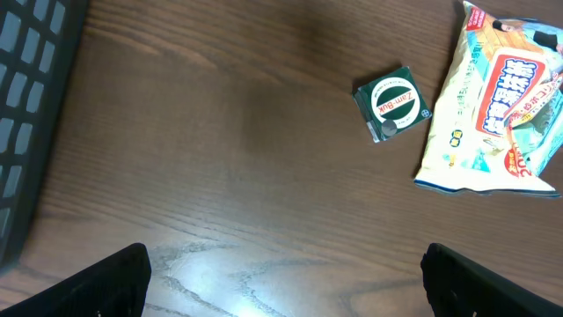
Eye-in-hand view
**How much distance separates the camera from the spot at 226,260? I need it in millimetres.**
297 mm

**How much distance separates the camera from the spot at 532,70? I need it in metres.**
0.282 m

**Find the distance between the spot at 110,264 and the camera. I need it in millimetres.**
78 mm

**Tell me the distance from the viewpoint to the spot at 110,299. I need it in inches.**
3.1 in

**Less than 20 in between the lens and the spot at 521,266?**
yes

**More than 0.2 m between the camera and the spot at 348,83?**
yes

